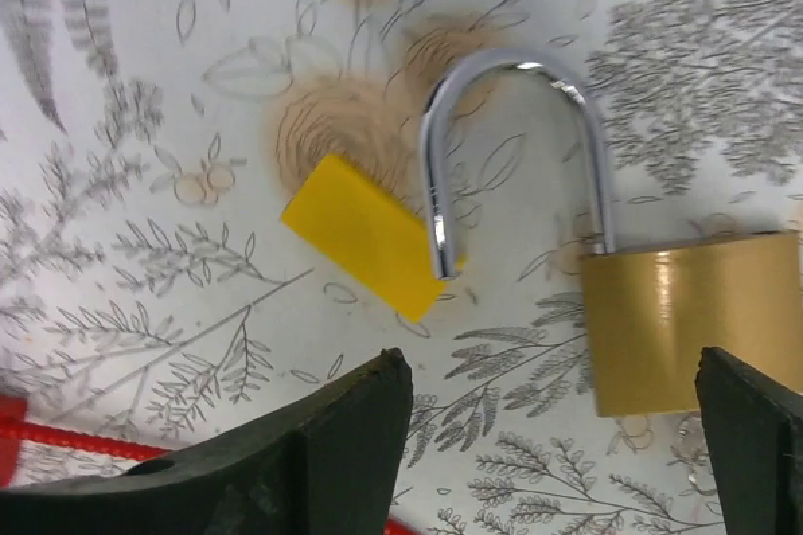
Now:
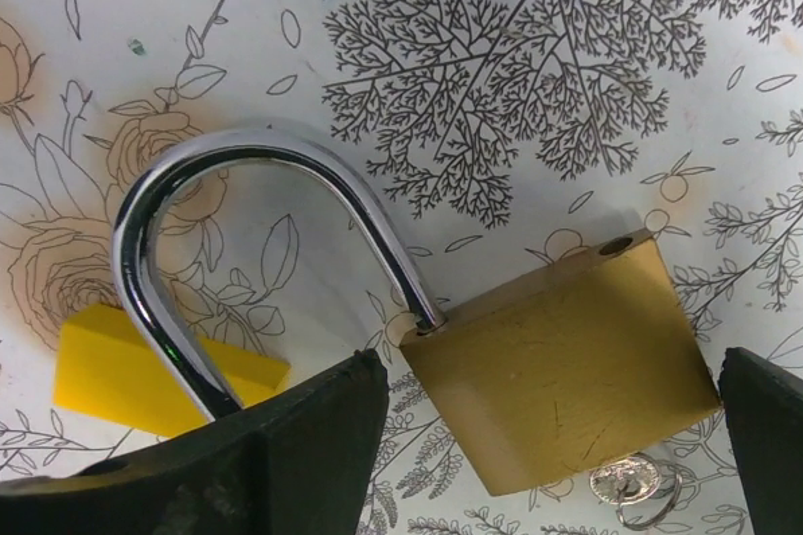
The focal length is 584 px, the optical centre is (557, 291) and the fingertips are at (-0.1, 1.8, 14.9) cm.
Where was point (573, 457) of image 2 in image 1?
[685, 394]
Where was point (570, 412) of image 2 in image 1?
[691, 356]
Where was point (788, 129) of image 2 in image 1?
out of view
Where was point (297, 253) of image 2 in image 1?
[516, 166]
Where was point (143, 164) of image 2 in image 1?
[432, 64]
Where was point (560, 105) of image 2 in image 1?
[751, 121]
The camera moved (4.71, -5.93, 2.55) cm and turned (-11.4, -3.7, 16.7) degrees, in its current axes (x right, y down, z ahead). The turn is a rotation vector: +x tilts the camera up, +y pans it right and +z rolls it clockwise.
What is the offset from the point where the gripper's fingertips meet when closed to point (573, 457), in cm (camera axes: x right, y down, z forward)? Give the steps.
In image 1: (685, 394)
Lens distortion: small
Corrected for the turn = (685, 394) rotated by (11.4, 3.7, -16.7) degrees = (731, 232)
Shift in y = 232 - 457 = -225 px
Pixels from centre = 232 - 291 = -59 px
Depth = (focal length * move down - pixels from centre * move ahead) / shift = (584 * (-5.93) - (-59) * 2.55) / (-225) = (-3463.12 - (-150.45)) / (-225) = -3312.67 / (-225) = 14.7 cm
Right of the camera = (x - centre x) * depth / focal length = (573 - 557) * 14.7 / 584 = 0.4 cm
Down from the camera = (y - centre y) * depth / focal length = (457 - 291) * 14.7 / 584 = 4.2 cm
From the fingertips = (right, down, depth) - fingertips = (0.4, 4.2, 14.7) - (-0.1, 1.8, 14.9) = (0.5, 2.4, -0.2) cm
If I closed now, would that point be between the fingertips? maybe
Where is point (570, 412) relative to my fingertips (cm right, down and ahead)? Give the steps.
In image 1: (691, 356)
Lens distortion: small
Corrected for the turn = (691, 356) rotated by (11.4, 3.7, -16.7) degrees = (728, 193)
Shift in y = 193 - 412 = -219 px
Pixels from centre = 193 - 291 = -98 px
Depth = (focal length * move down - pixels from centre * move ahead) / shift = (584 * (-5.93) - (-98) * 2.55) / (-219) = (-3463.12 - (-249.9)) / (-219) = -3213.22 / (-219) = 14.7 cm
Right of the camera = (x - centre x) * depth / focal length = (570 - 557) * 14.7 / 584 = 0.3 cm
Down from the camera = (y - centre y) * depth / focal length = (412 - 291) * 14.7 / 584 = 3.0 cm
From the fingertips = (right, down, depth) - fingertips = (0.3, 3.0, 14.7) - (-0.1, 1.8, 14.9) = (0.4, 1.2, -0.2) cm
If I closed now, would that point be between the fingertips? yes
